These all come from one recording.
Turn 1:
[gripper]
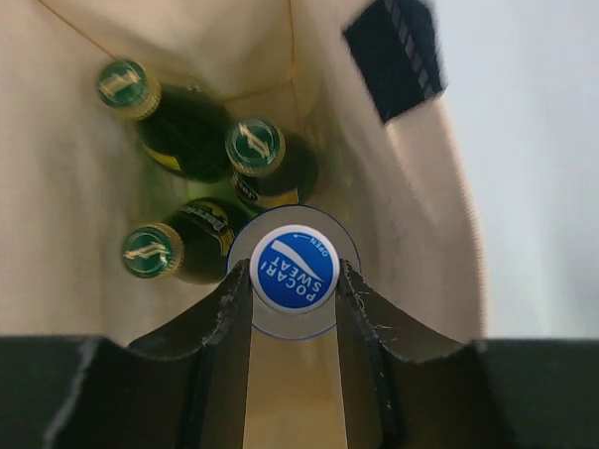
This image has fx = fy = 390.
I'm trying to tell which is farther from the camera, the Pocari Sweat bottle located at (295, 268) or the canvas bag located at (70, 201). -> The canvas bag
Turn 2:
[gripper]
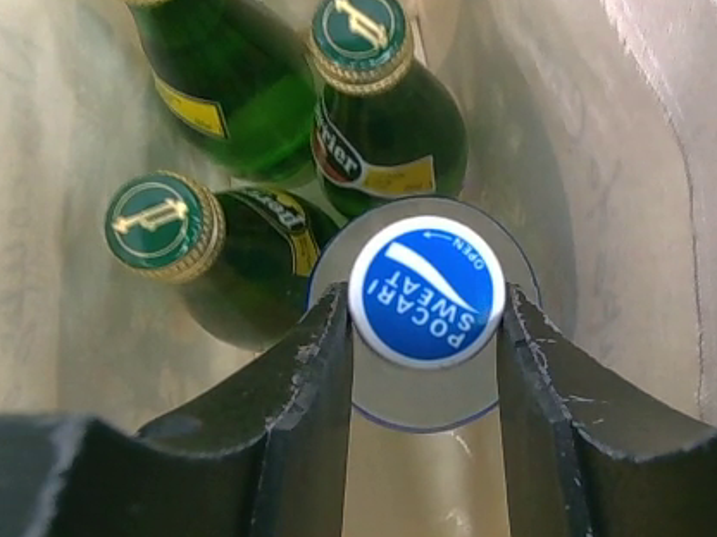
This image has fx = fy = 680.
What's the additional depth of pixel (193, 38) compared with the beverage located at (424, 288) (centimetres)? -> ~9.3 cm
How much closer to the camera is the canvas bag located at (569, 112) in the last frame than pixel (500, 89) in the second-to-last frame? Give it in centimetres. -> 18.9 cm
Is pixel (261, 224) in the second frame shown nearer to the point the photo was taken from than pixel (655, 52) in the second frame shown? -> No
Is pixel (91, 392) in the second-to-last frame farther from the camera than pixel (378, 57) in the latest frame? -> No
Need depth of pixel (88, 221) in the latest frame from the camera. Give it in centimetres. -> ~22.4 cm
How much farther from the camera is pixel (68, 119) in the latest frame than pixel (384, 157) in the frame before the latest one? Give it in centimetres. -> 6.5 cm
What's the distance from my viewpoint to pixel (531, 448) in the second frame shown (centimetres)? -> ~9.4 cm
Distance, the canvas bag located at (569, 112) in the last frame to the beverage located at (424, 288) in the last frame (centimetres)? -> ~7.4 cm
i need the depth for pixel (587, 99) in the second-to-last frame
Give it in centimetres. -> ~35.8 cm
